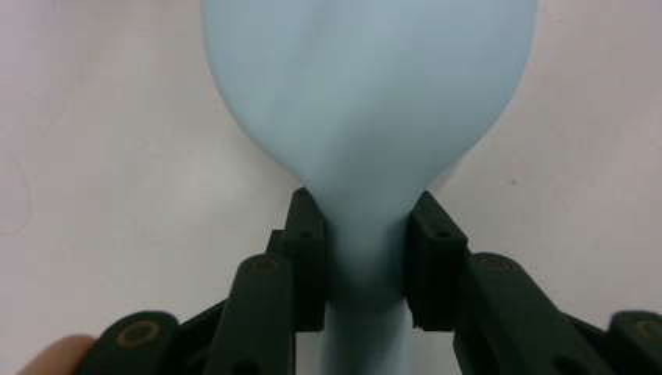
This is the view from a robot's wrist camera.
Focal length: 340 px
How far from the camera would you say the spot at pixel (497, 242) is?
Approximately 11.6 centimetres.
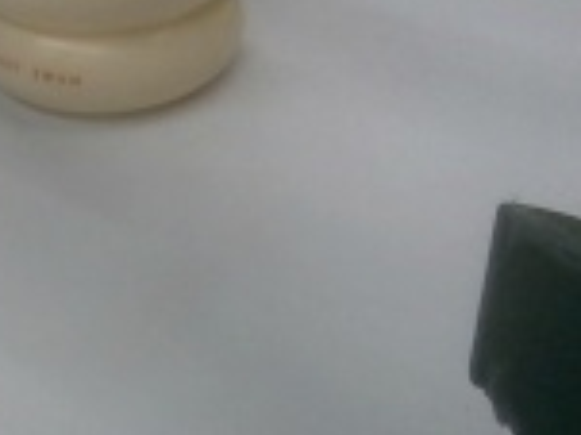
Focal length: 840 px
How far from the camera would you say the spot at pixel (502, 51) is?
Approximately 34.8 centimetres.
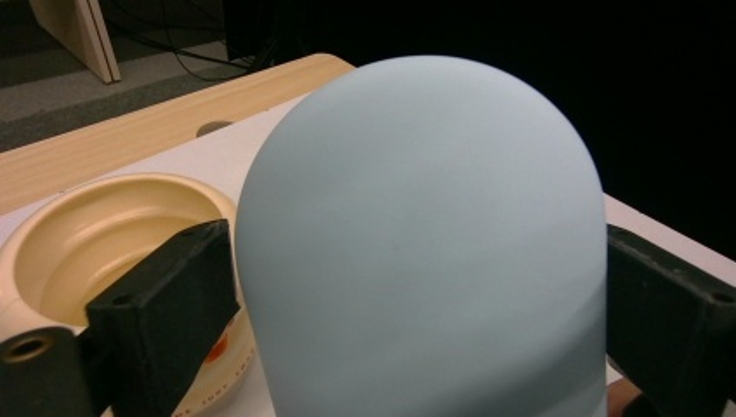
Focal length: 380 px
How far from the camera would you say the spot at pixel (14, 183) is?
Approximately 31.1 centimetres.
